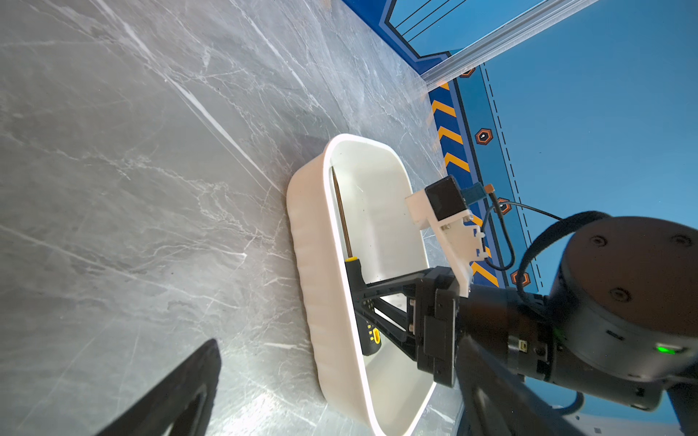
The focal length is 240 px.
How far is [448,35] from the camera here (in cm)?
62.7

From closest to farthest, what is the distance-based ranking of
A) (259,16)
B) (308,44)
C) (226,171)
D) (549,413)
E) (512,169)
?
(549,413) → (226,171) → (259,16) → (308,44) → (512,169)

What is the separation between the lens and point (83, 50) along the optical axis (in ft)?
0.47

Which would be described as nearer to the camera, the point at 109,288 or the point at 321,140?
the point at 109,288

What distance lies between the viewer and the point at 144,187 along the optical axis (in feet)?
0.50

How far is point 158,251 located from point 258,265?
6.9 centimetres

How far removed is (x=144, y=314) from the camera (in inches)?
5.53

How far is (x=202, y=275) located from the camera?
0.17 metres

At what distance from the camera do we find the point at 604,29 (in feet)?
1.87

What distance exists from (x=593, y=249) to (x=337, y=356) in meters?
0.17

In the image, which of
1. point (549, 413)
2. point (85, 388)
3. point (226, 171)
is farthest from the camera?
point (226, 171)

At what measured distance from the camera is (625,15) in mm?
549

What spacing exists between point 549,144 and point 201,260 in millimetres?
818

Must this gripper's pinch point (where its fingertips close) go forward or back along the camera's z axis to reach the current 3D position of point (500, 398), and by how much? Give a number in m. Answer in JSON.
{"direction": "back", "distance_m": 0.021}

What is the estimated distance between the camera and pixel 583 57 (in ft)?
1.94

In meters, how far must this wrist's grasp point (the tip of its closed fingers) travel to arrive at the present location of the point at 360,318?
0.17

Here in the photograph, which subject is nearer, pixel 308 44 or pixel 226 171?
pixel 226 171

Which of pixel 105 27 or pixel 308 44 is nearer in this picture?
pixel 105 27

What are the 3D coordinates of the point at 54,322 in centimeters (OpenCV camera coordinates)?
(-13.5, 4.8, 11.5)

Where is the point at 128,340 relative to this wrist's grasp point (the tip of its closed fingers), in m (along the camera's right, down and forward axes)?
(-0.115, 0.013, 0.038)

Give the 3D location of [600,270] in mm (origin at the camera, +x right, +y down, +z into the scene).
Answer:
(127, 26, 120)

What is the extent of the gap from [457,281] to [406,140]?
0.38 metres

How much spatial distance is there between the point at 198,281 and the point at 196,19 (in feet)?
0.65

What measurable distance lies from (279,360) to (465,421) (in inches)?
18.39

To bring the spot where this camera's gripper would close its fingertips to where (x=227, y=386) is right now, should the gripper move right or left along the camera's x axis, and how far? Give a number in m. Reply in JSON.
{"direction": "left", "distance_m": 0.076}

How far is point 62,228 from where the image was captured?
0.12 metres

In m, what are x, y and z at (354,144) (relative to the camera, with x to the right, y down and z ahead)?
(0.012, -0.062, 0.234)
